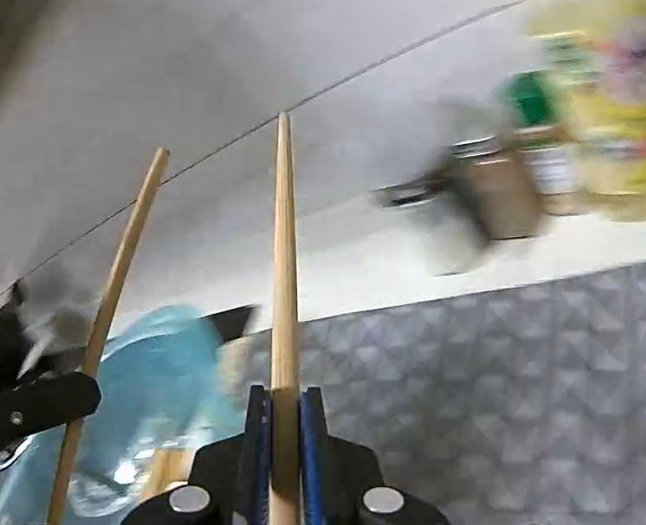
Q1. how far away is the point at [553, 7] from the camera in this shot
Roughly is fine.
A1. 24 cm.

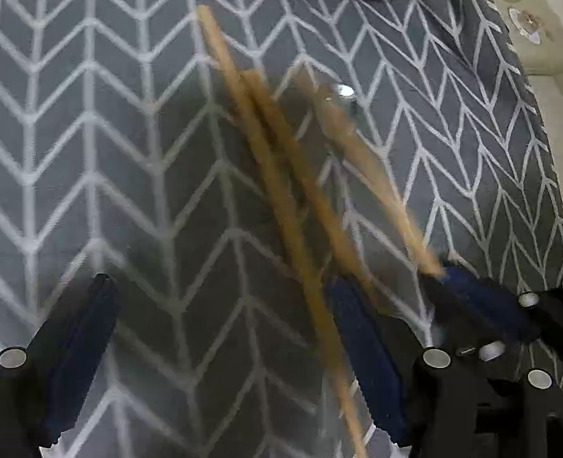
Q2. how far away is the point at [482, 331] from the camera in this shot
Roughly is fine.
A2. 14 cm.

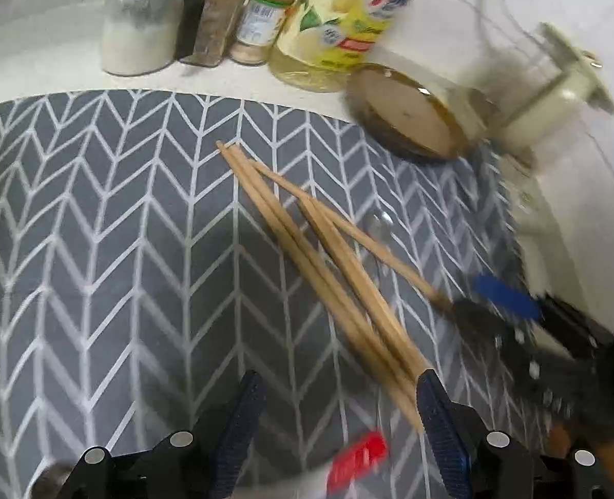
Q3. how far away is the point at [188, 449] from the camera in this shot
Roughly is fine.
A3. 6 cm.

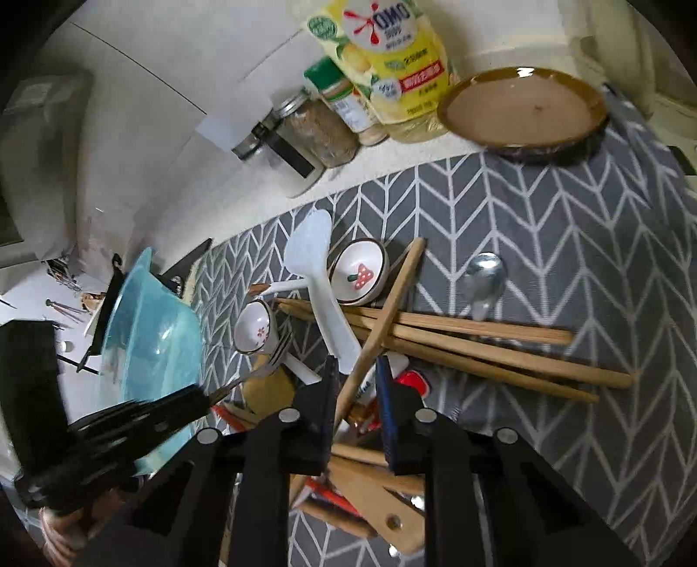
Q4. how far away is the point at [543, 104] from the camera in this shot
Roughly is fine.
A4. 14 cm.

